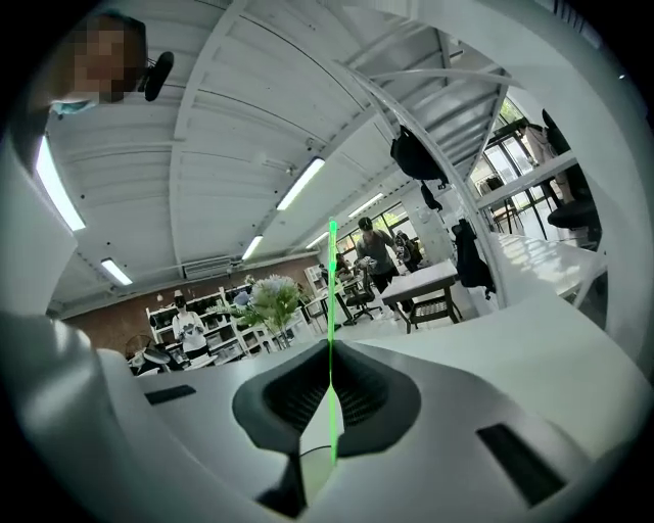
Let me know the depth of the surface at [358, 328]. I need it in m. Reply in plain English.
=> The surface at [358, 328] sits 2.89m from the camera.
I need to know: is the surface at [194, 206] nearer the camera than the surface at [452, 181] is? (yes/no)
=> No
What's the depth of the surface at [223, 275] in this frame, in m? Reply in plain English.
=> By my estimate, the surface at [223, 275] is 4.47m from the camera.
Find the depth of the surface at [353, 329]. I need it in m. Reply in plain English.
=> From the lens, the surface at [353, 329] is about 2.94m away.
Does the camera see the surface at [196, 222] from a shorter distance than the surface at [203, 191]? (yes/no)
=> No
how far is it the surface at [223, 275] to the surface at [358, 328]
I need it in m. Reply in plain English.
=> A straight line from the surface at [223, 275] to the surface at [358, 328] would be 4.41m long.
